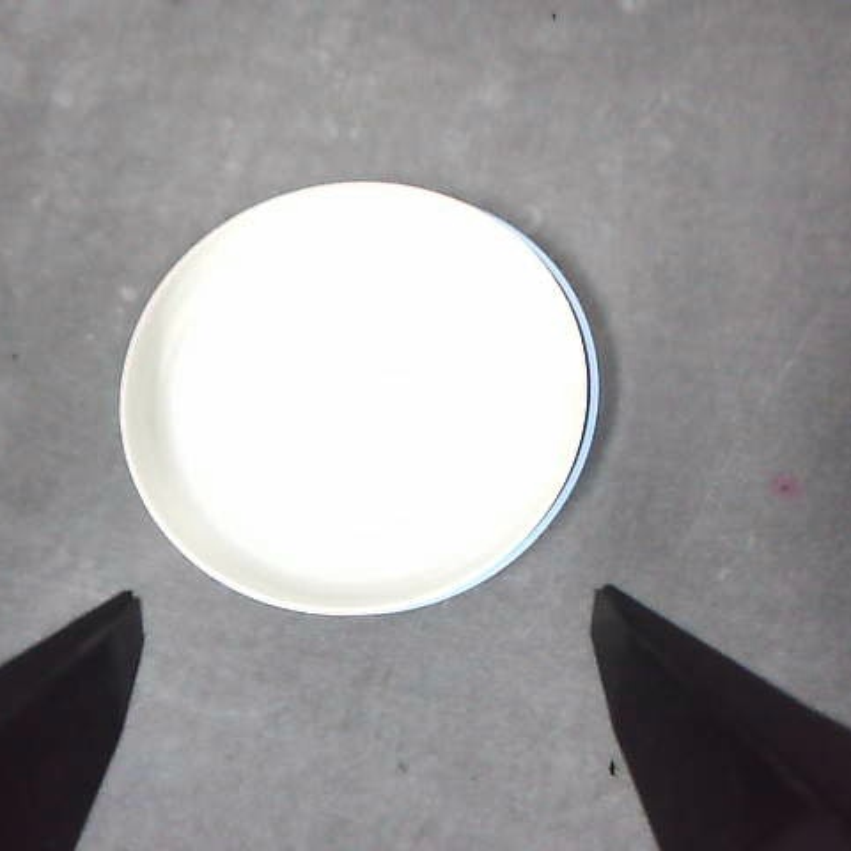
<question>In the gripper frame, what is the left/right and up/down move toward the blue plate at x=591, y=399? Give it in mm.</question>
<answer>right: 94 mm, then down: 41 mm</answer>
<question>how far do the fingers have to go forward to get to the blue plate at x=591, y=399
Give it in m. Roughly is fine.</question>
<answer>about 0.21 m</answer>
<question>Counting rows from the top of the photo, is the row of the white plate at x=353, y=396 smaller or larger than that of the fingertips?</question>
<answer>smaller</answer>
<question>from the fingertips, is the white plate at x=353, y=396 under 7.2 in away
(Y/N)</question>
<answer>N</answer>
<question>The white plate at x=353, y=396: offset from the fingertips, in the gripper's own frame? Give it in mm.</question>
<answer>left: 7 mm, then down: 52 mm, then forward: 250 mm</answer>
